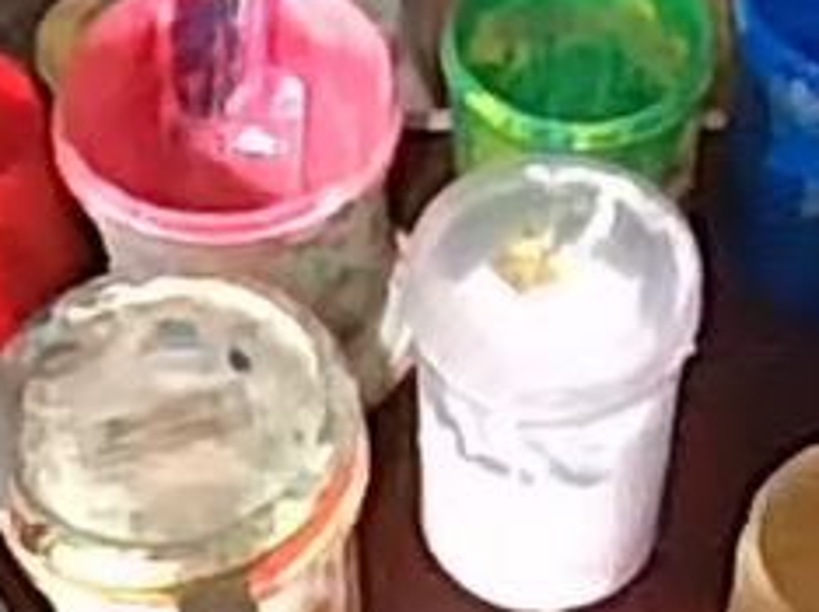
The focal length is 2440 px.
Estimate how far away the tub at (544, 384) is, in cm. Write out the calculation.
Edges: (544, 155), (544, 611)
True span ≈ 16.6 cm
Apparent span = 611 − 155 = 456 px
Depth = focal length × true span / apparent span = 2440 × 16.6 / 456 = 88.8 cm
